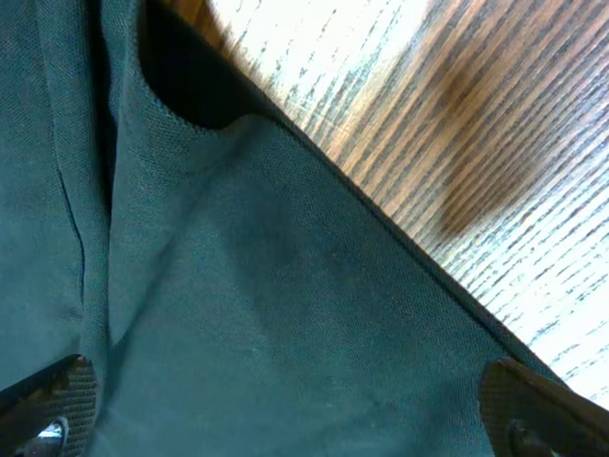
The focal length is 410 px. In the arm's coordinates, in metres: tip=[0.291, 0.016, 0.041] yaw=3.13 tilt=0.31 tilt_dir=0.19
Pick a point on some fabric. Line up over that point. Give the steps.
Fabric: pixel (179, 251)
Spot straight below the gripper: (332, 264)
Offset right in the image: about -0.057 m
Offset up in the image: about -0.005 m, after correcting for the viewing angle (in raw pixels, the point is above the landing spot)
Image right, in the arm's axes = (cos(yaw), sin(yaw)) = (cos(3.13), sin(3.13)) = (-1.000, 0.012)
Image up, in the arm's axes = (-sin(yaw), cos(yaw)) = (-0.012, -1.000)
Move = offset right * image right + offset up * image up = -0.057 * (-1.000, 0.012) + (-0.005) * (-0.012, -1.000) = (0.057, 0.004) m
New position = tip + move = (0.291, 0.016) + (0.057, 0.004) = (0.348, 0.020) m
Length of the move = sqrt(0.057^2 + 0.004^2) = 0.057 m
Lined up before moving (within 0.02 m)? 0.057 >= 0.02, so no
